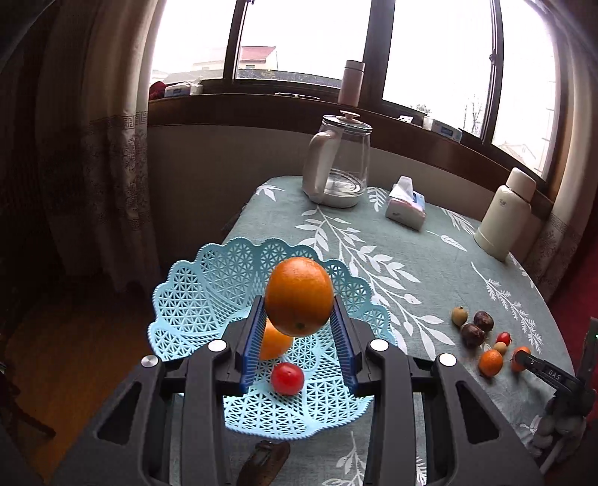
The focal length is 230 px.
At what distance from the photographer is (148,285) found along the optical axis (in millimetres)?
938

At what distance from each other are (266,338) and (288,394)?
52mm

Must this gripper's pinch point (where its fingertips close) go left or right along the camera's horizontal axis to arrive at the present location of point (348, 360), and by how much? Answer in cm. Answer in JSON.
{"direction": "right", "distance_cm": 1.9}

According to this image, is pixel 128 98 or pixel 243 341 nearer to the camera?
pixel 243 341

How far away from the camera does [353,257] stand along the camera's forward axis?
0.36 meters

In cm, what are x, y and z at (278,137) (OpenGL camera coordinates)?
(-5.8, 34.7, -68.4)

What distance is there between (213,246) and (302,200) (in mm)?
301

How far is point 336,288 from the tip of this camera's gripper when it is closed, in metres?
0.14

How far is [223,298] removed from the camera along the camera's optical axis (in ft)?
0.77

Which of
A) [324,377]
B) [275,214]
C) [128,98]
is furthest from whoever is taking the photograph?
[128,98]

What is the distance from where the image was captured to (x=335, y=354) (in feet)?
0.70

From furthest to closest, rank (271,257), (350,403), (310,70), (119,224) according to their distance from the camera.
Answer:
(119,224) → (310,70) → (271,257) → (350,403)

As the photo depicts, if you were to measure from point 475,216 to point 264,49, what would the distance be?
1.05 m

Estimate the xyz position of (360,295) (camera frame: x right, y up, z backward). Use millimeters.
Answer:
(71, -56, -245)

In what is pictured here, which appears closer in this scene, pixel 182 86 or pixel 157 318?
pixel 157 318

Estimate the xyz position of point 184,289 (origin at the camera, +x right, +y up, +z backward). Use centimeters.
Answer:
(-10.7, -4.2, -19.7)

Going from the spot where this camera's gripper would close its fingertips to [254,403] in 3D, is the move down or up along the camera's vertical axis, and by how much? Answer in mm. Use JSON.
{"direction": "down", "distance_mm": 93}

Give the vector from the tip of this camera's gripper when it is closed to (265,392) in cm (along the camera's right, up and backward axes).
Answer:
(-2.7, -9.3, -3.9)

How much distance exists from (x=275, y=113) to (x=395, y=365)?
74.3cm

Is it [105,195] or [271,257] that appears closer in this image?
[271,257]

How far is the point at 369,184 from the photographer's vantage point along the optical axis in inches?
28.79

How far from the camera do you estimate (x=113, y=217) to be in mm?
781

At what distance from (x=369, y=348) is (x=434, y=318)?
276mm

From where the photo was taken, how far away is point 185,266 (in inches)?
8.00

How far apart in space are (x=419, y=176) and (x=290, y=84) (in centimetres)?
56.5

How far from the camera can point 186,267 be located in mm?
204

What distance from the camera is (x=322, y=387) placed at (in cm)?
18.0
